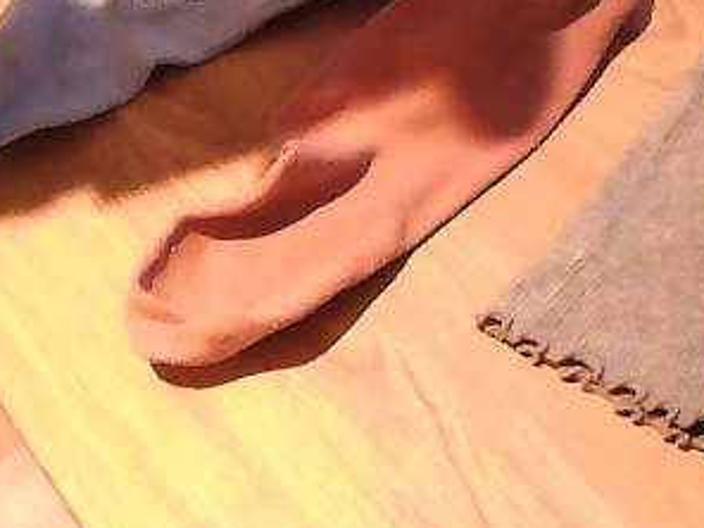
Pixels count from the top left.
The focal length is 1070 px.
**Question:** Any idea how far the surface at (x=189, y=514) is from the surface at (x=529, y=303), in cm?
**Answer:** Around 13.3 centimetres

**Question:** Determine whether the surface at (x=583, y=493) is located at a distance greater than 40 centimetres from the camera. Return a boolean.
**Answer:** False

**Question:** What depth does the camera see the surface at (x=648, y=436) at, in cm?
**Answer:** Around 34.3 centimetres

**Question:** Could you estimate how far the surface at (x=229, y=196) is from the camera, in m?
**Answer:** Around 0.408 metres

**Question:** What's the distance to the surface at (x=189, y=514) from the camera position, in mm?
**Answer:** Around 336 millimetres

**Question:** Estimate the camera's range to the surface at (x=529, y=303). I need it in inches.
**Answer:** Around 14.4 inches

